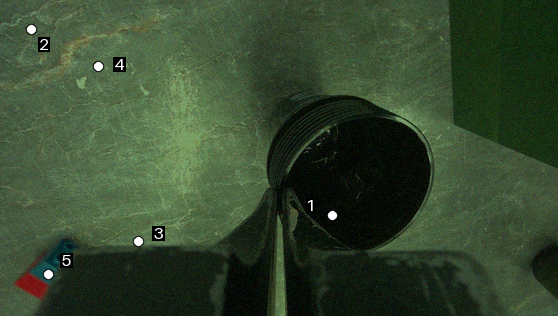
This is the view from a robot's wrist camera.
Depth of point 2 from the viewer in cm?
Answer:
21cm
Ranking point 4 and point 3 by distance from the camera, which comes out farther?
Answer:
point 3
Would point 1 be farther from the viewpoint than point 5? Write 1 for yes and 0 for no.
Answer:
0
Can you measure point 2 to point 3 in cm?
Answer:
20cm
